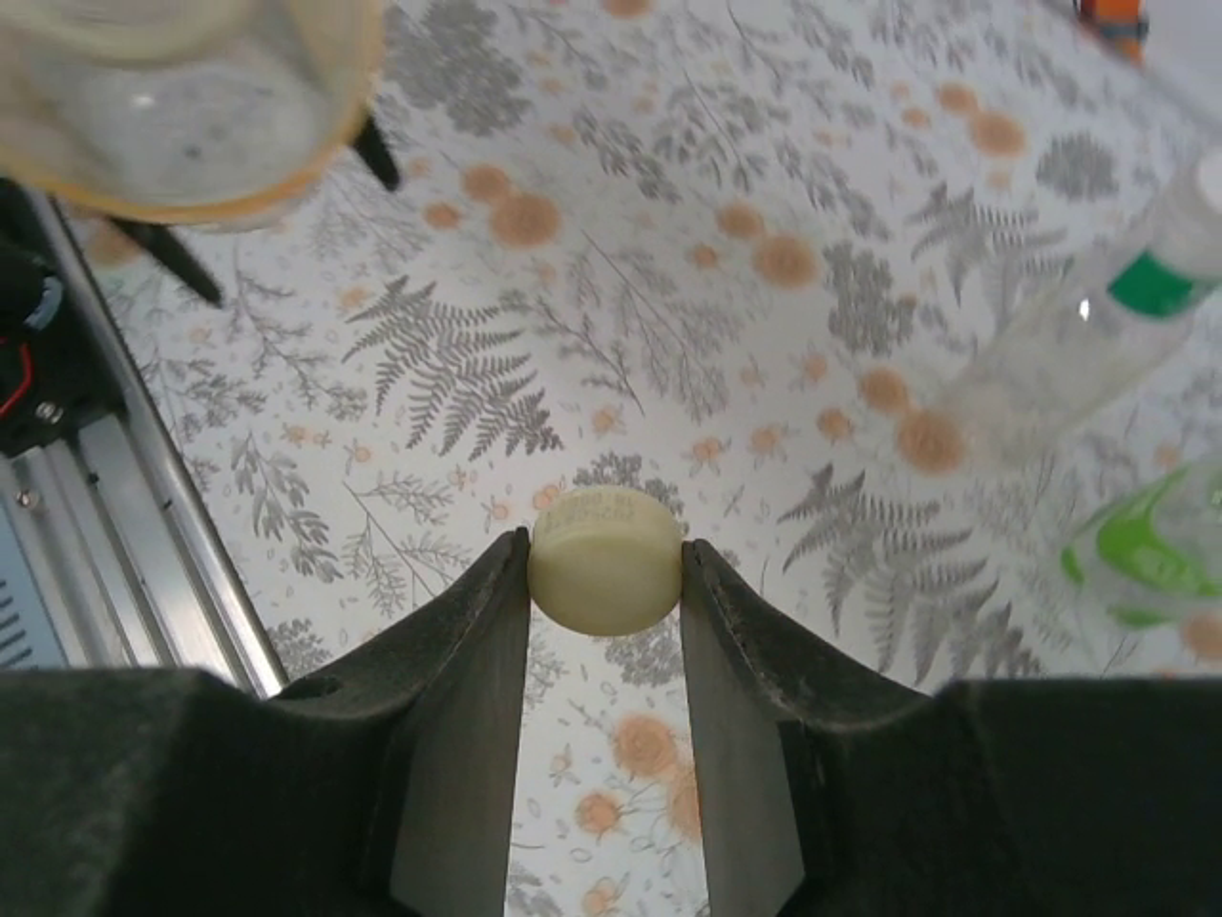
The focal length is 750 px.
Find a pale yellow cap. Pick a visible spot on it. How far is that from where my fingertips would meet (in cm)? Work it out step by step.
Where the fingertips would meet: pixel (605, 552), depth ≈ 14.9 cm
Pale yellow cap: pixel (608, 574), depth ≈ 13.8 cm
Forward = object depth - fingertip depth = 13.8 - 14.9 = -1.1 cm
Right of the fingertips ≈ 0.1 cm
Down from the fingertips ≈ 0.3 cm
Distance = √(forward² + right² + down²) = √((-1.1)² + 0.1² + 0.3²) = 1.1 cm
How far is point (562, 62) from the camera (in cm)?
55.1
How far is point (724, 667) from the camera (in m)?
0.09
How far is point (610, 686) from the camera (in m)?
0.39
